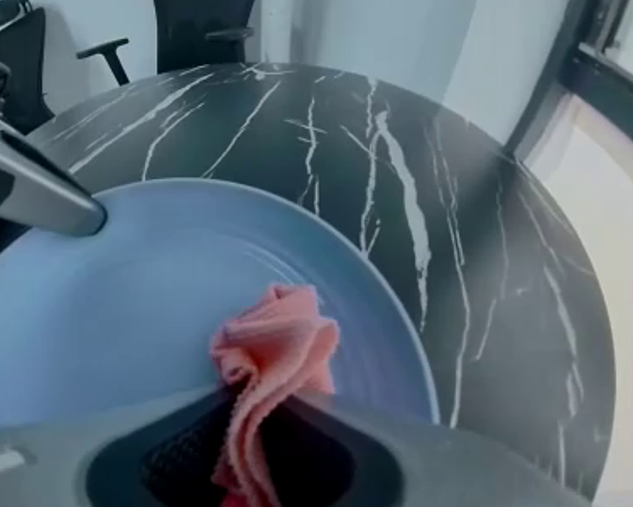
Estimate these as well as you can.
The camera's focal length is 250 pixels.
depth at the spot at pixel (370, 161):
0.253 m
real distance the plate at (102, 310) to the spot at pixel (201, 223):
0.081 m
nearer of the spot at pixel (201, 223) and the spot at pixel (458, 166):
the spot at pixel (201, 223)
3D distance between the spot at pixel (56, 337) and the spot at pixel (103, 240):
0.067 m
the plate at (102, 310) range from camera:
0.111 m
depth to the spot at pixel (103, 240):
0.124 m
